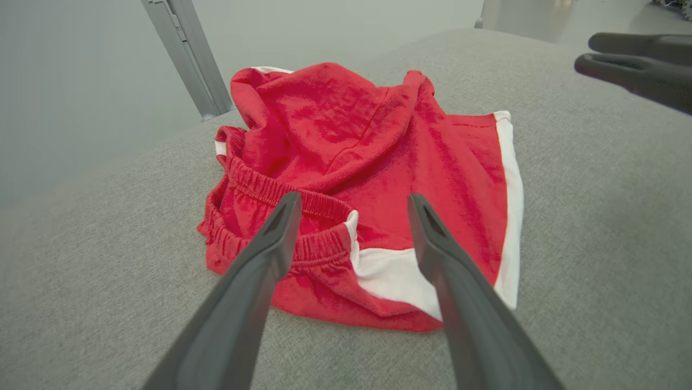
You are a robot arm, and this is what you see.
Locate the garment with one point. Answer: [346, 125]
